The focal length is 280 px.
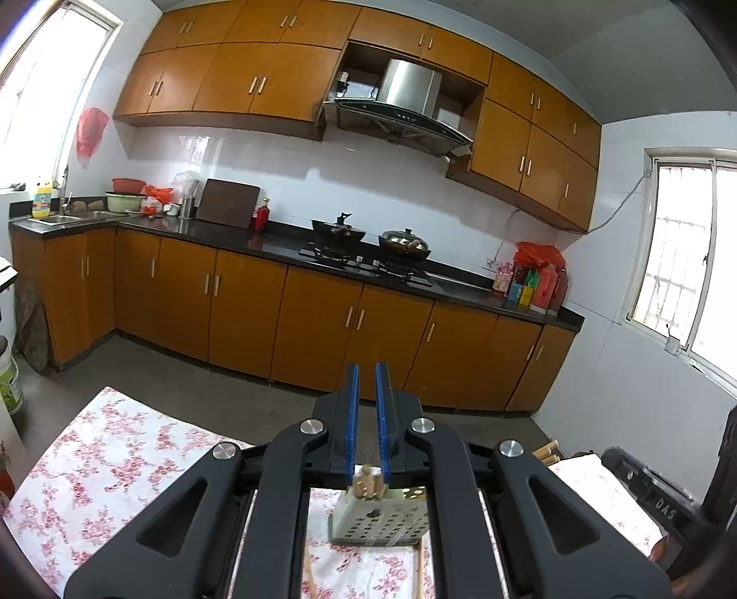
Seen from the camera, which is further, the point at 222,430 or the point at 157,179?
the point at 157,179

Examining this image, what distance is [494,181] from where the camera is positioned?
4.903 ft

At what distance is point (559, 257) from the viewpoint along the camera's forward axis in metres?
1.800

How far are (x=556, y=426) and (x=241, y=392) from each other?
2074 mm

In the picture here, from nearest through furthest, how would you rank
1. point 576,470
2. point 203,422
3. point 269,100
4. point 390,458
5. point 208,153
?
point 390,458
point 576,470
point 203,422
point 269,100
point 208,153

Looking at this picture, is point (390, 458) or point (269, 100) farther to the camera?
point (269, 100)

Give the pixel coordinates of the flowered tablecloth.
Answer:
(115, 461)

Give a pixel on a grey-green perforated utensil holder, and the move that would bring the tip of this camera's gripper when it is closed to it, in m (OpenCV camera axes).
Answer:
[378,523], offset (0.013, 0.224, 0.123)

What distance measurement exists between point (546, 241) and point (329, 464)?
2.476 m

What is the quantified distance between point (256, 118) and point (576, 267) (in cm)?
239.3

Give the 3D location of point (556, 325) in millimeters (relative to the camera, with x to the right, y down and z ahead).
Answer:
(1229, 173, 1557)

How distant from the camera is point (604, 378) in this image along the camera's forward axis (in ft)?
4.176

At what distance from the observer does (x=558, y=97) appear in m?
1.307

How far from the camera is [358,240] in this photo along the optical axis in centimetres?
154.2

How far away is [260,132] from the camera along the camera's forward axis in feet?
5.211

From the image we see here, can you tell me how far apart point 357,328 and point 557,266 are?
1525 millimetres

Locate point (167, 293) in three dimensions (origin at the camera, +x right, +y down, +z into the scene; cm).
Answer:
(-108.8, -3.4, 127.2)

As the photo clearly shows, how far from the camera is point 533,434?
1.597 m

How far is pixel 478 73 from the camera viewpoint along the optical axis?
125.2 centimetres
